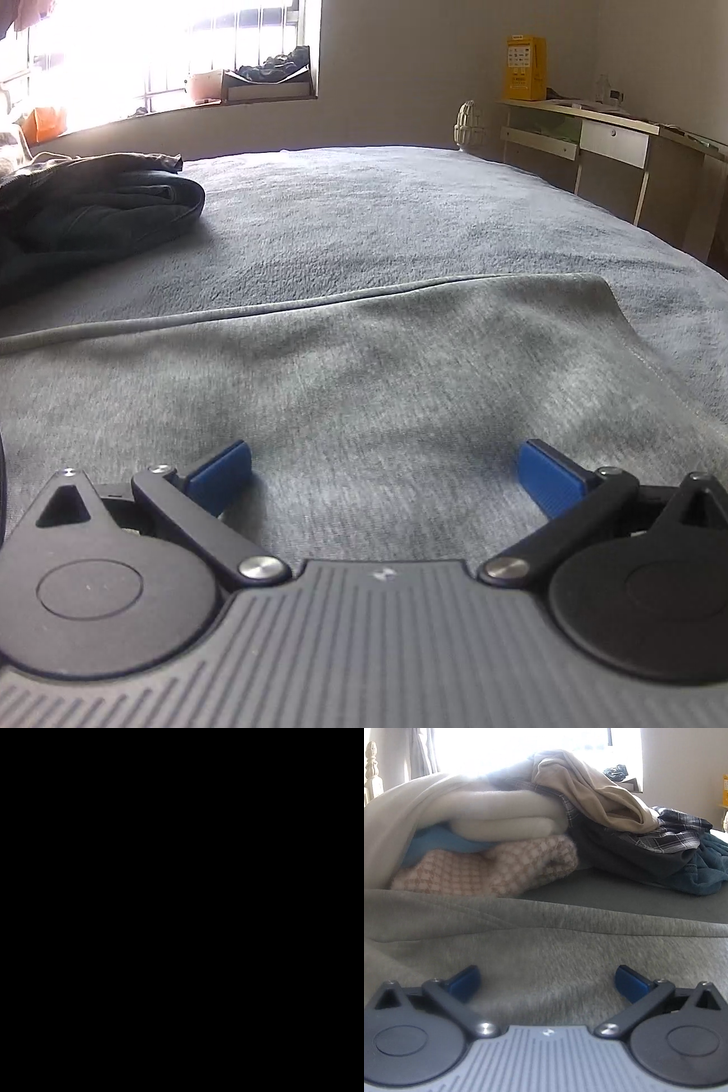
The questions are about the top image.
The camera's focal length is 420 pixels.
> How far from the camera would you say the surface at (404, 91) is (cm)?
~144.1 centimeters.
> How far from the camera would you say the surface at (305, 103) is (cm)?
~141.1 centimeters.
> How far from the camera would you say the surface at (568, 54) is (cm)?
~138.6 centimeters.
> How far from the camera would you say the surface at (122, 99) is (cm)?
~153.8 centimeters.
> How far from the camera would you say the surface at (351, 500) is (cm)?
~13.8 centimeters.
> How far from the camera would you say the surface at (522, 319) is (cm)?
~21.8 centimeters.
